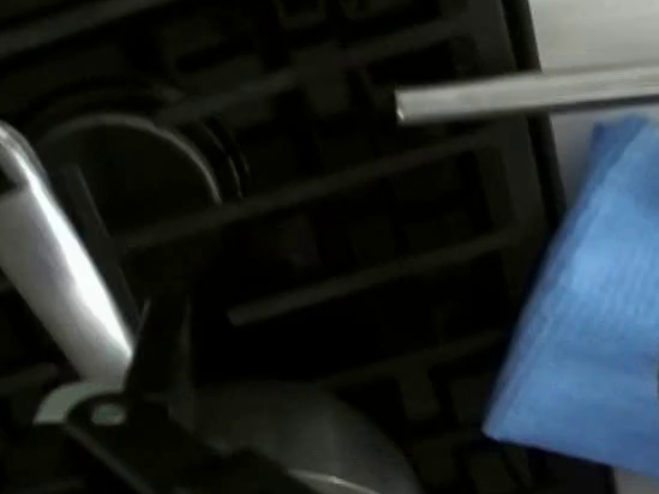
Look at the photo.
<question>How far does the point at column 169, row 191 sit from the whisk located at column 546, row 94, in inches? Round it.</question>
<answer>Roughly 7 inches.</answer>
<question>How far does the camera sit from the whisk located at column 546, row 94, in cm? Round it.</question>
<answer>It's 36 centimetres away.</answer>
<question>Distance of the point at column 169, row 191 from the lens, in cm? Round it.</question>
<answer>Its depth is about 43 centimetres.</answer>
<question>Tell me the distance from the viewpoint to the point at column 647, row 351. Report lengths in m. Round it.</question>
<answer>The point at column 647, row 351 sits about 0.42 metres away.</answer>
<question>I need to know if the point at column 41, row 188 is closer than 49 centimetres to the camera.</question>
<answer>Yes</answer>
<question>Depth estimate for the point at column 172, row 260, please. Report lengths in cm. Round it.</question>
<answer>Maybe 42 centimetres.</answer>
